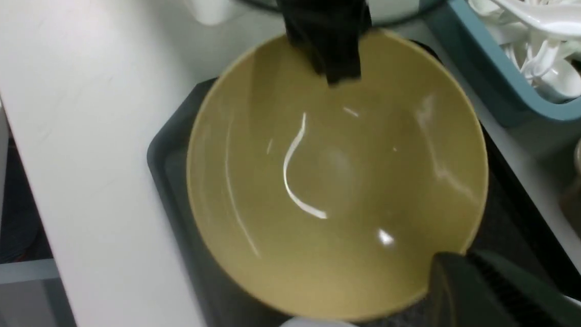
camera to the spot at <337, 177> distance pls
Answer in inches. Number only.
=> 14.3
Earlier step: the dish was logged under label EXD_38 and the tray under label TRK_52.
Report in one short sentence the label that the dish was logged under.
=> The dish was logged under label EXD_38.
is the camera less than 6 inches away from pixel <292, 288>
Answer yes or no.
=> no
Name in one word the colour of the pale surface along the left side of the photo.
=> White.
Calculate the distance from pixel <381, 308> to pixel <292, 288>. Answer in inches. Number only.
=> 2.4
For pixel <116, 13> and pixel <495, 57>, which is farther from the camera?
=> pixel <116, 13>
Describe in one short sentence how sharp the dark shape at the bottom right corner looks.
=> The dark shape at the bottom right corner looks blurry.
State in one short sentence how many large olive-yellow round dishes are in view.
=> There is one large olive-yellow round dish in view.
